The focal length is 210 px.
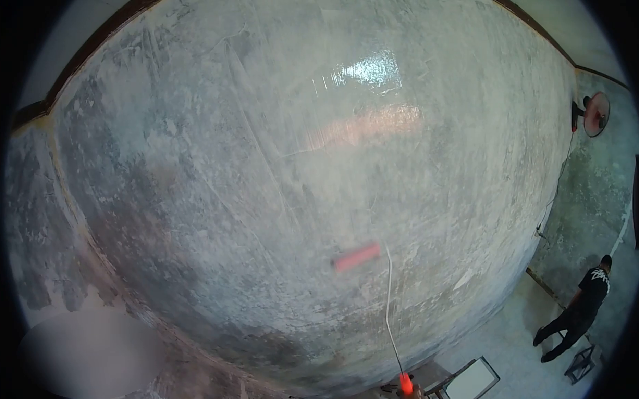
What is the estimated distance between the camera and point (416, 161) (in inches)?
15.66

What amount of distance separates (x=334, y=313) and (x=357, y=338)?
0.817 feet

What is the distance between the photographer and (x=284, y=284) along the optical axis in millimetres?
456

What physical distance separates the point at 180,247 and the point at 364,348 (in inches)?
32.91

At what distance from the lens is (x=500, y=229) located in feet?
2.088

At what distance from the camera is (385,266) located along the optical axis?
0.516m

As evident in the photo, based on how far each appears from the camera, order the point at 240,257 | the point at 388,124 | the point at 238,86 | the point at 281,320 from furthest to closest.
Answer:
the point at 281,320
the point at 240,257
the point at 388,124
the point at 238,86

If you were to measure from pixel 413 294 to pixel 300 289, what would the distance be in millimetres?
413

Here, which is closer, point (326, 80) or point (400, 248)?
point (326, 80)

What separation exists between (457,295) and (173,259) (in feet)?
3.576

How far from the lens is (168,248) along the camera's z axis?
1.138 feet

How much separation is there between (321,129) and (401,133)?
0.508 ft

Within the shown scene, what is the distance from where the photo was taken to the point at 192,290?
403mm

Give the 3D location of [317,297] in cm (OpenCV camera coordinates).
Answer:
(-0.6, 25.2, 50.4)

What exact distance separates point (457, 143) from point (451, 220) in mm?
223

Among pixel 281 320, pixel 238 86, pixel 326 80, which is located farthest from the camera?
pixel 281 320

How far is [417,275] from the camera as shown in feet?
1.888

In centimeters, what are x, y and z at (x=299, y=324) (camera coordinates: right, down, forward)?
(-6.2, 36.7, 54.2)

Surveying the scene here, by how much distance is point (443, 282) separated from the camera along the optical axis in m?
0.654

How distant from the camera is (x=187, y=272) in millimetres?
381

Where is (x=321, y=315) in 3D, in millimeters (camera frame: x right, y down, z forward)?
(3, 338, 546)

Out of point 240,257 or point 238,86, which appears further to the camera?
point 240,257

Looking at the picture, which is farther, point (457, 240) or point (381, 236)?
point (457, 240)
